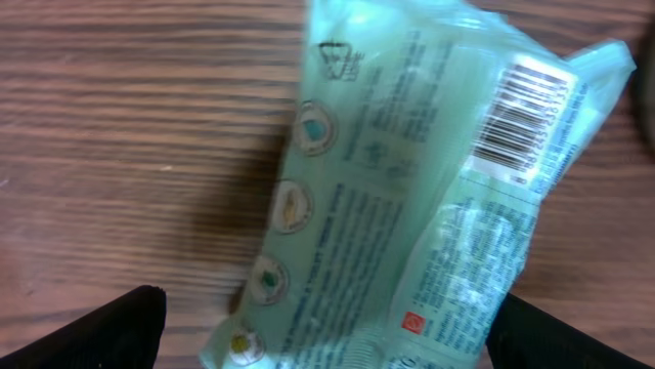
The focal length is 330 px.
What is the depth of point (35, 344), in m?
0.061
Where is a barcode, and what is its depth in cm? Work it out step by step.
Position in the image: (522, 119)
Opposite edges: (497, 177), (545, 64)
Size in the image = √((545 − 497)² + (177 − 64)²) = 123 px
True size ≈ 2.9 cm
Depth = focal length × true size ÷ size in the image = 330 × 2.9 ÷ 123 = 7.8 cm
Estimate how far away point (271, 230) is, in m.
0.083
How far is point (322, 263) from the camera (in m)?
0.081
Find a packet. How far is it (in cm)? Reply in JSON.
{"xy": [448, 119], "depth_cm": 7.9}
